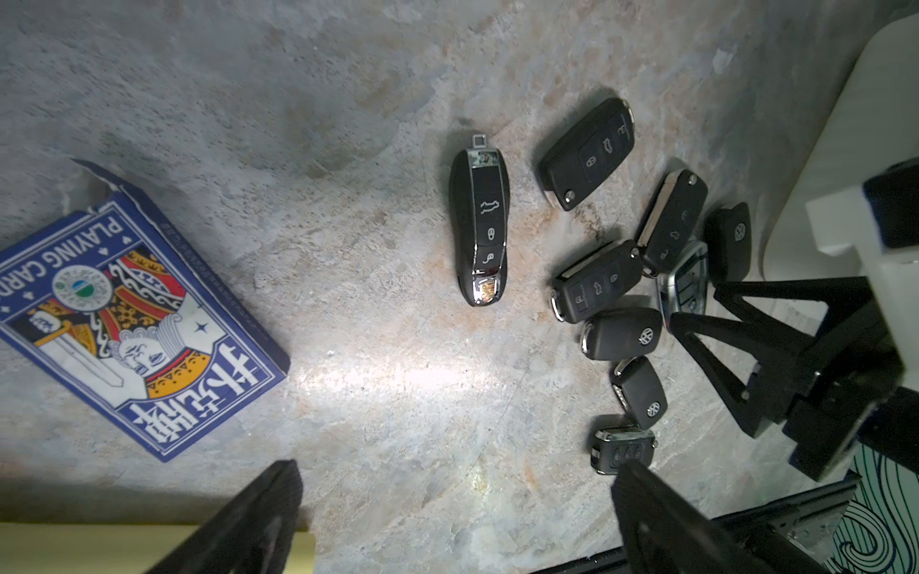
**Any idea how wide the long glossy key at x=482, y=234 is?**
~0.028 meters

**Depth reading at the blue playing-card box at x=125, y=318?**
~0.118 meters

**Report the depth value at the long glossy key at x=482, y=234.**
~0.162 meters

